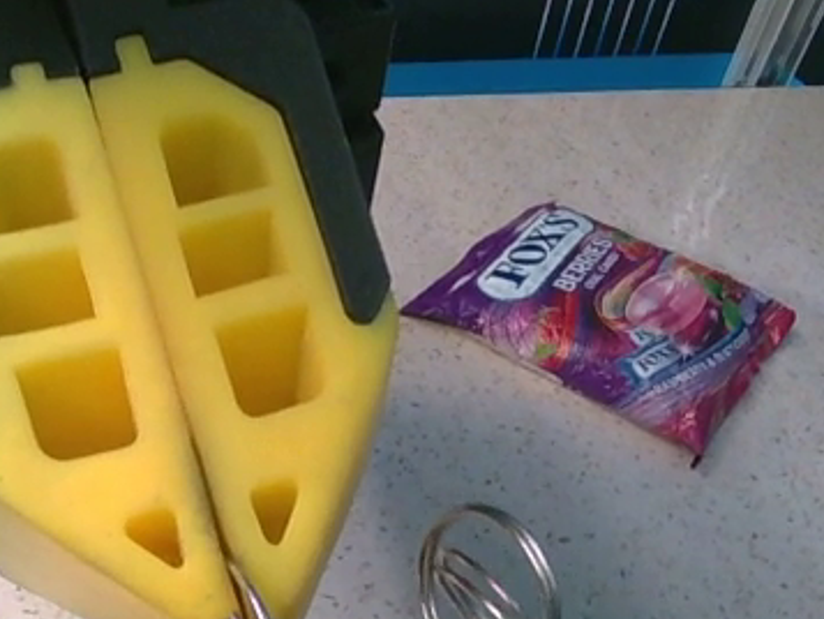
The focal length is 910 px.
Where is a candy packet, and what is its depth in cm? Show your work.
Location: (635, 324)
Endpoints: (471, 247), (748, 384)
Size in pixels = sqrt((748 - 471)^2 + (384 - 247)^2) = 309 px
True size ≈ 16.3 cm
Depth = focal length * true size / size in pixels = 910 * 16.3 / 309 = 48.0 cm
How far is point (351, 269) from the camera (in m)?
0.10
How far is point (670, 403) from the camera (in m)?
0.42
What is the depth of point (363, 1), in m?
0.14
